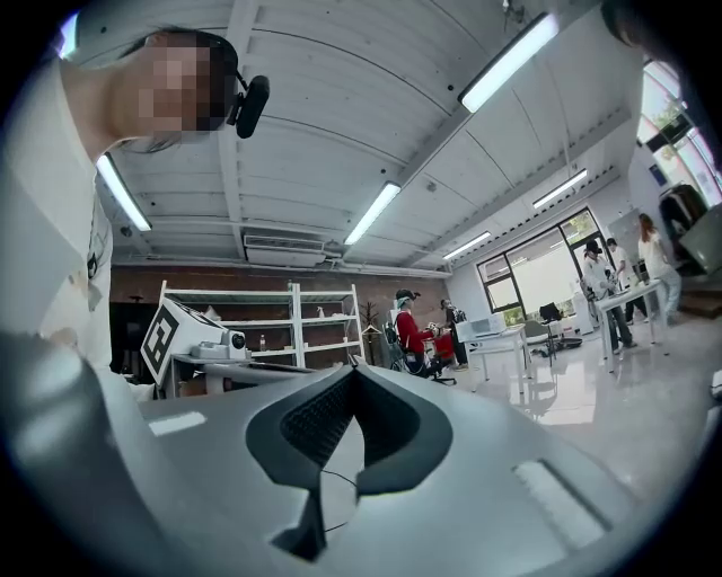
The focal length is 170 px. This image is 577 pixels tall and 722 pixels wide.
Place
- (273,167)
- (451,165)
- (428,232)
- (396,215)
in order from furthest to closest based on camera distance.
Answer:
(428,232) > (396,215) > (451,165) > (273,167)

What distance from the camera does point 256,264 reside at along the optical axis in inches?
112.61

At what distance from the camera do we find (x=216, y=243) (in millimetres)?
2498

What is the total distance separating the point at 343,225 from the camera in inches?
111.40

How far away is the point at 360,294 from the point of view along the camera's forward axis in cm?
379.8

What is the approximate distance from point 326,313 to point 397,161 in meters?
2.735

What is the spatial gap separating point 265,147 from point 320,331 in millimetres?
2871

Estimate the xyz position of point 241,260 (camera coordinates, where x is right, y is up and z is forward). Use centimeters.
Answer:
(-212.5, 38.3, 273.8)

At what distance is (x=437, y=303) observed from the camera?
492.3 cm

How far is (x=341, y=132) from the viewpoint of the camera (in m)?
1.337

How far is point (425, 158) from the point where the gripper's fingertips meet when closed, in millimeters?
2081

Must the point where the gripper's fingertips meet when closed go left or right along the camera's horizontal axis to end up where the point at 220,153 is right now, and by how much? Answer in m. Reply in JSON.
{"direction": "left", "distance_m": 1.239}

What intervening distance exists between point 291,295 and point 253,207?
138.3 cm

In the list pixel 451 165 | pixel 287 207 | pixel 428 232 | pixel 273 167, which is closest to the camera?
pixel 273 167

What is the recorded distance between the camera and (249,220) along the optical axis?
223.3 cm

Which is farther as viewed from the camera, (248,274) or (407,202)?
(248,274)

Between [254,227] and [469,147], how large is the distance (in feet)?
10.068

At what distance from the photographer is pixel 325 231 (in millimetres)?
2773

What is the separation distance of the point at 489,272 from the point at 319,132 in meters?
5.384

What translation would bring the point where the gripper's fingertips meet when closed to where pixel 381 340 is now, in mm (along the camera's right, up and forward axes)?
(474, -1177, 3338)

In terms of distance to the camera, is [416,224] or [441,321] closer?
[416,224]

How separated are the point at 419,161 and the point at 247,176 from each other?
6.327ft

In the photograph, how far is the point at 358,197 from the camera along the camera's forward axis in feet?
7.362

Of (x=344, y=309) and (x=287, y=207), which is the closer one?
(x=287, y=207)

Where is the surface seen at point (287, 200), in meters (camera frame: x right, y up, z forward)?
(-0.966, 1.098, 2.064)

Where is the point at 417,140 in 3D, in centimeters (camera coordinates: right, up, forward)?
(62.9, 152.6, 147.7)

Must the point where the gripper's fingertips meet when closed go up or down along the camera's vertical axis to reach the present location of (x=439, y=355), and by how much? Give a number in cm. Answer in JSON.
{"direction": "down", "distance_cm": 111.7}
